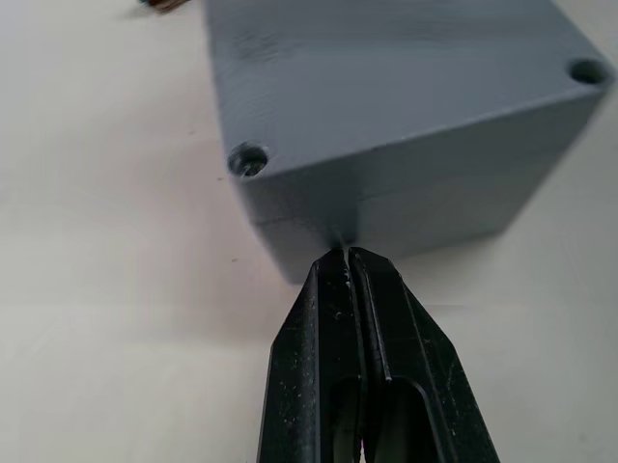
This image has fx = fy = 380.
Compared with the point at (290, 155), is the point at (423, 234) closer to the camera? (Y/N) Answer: N
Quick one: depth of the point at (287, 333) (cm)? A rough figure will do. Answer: 7
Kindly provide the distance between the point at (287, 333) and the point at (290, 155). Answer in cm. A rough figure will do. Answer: 3
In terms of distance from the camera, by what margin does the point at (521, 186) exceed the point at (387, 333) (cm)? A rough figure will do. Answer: 3
